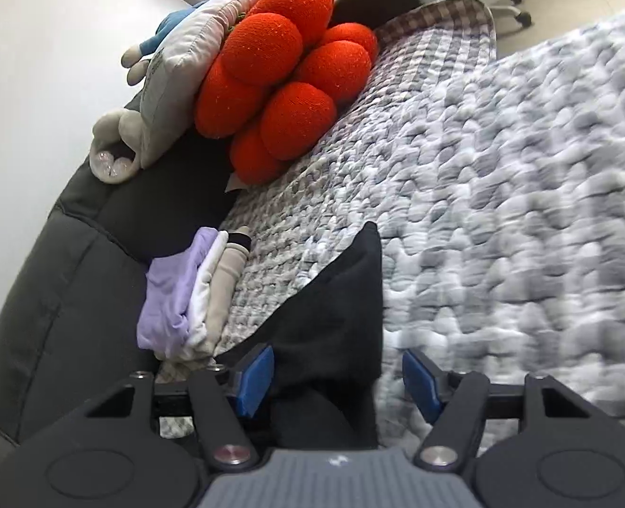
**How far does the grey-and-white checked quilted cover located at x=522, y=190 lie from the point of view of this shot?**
15.9 centimeters

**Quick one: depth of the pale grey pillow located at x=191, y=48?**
45.4 centimeters

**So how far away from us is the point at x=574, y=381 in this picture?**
9.2 centimeters

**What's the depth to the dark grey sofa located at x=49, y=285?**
61.7 centimeters

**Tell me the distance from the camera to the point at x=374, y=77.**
52.0 centimeters

